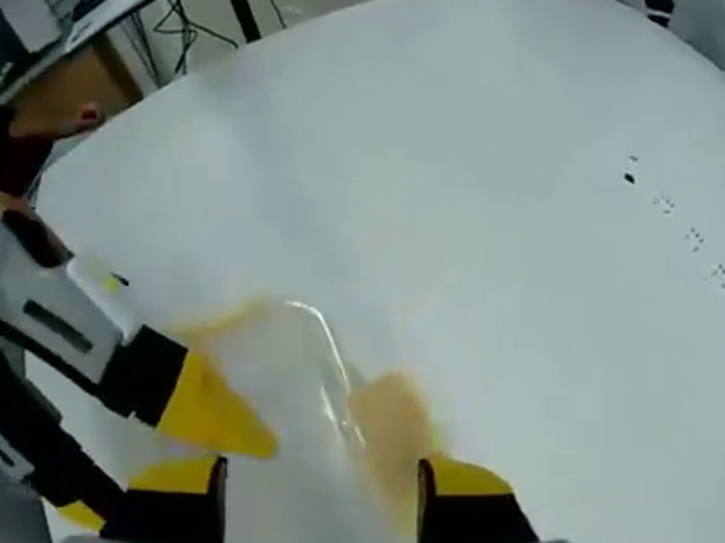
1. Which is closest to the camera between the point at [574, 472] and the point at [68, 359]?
The point at [68, 359].
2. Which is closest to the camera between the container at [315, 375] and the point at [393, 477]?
The point at [393, 477].
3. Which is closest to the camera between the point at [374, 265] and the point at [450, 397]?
The point at [450, 397].
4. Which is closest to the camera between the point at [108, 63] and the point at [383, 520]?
The point at [383, 520].
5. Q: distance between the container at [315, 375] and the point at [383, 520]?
9.9 cm.
